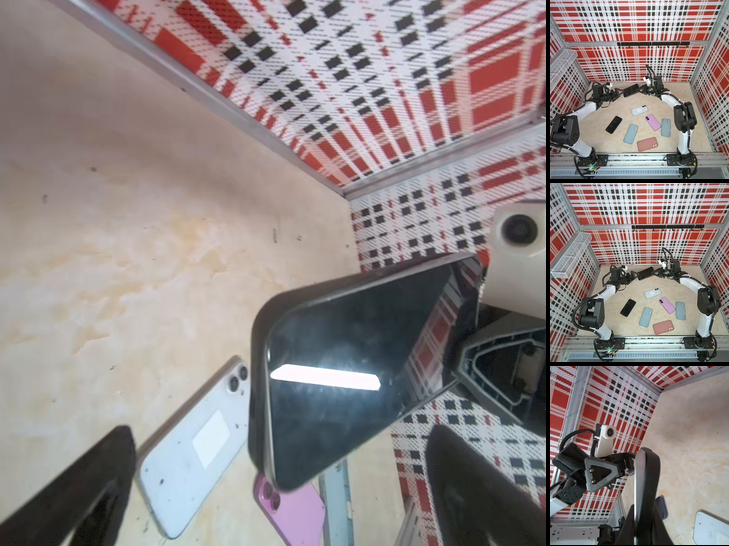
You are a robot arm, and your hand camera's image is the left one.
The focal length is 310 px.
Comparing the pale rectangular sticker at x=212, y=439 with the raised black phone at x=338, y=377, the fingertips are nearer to the raised black phone.
